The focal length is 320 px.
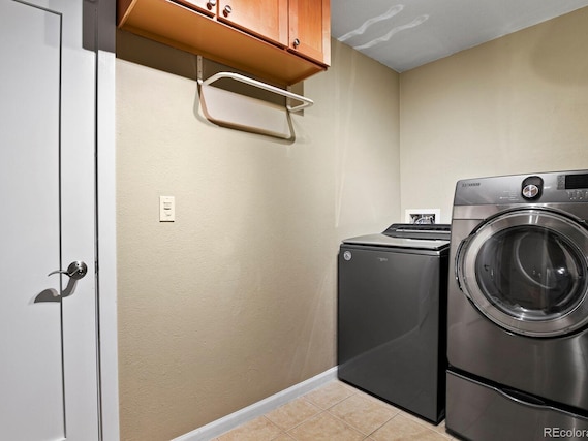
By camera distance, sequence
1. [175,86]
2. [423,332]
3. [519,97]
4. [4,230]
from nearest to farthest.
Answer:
[4,230], [175,86], [423,332], [519,97]

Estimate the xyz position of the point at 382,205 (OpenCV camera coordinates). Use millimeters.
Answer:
(729, -129, 2701)

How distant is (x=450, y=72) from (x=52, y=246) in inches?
112

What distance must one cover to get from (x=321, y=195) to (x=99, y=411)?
5.45 feet

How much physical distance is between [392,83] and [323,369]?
7.79 ft

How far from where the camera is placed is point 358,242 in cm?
220

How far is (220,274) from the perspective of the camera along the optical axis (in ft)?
5.57

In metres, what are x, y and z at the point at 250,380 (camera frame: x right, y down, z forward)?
(-0.25, 0.92, 1.84)

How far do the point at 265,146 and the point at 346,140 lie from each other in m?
0.76

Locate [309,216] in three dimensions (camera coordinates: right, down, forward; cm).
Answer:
(10, -3, 214)

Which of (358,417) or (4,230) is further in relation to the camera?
(358,417)

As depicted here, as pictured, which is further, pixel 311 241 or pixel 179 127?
pixel 311 241

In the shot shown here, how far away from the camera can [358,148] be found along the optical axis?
247 centimetres

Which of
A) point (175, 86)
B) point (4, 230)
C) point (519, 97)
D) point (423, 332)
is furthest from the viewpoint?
point (519, 97)

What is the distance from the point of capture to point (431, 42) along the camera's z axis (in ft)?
7.83

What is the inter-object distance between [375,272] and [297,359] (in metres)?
0.76

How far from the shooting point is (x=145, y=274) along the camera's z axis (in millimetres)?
1441

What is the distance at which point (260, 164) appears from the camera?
6.13 ft

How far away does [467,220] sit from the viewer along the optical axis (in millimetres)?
1711

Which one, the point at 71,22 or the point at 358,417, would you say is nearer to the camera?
the point at 71,22

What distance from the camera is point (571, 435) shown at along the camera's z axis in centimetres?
143

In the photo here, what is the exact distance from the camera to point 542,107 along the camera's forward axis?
2.18 m

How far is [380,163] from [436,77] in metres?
0.81
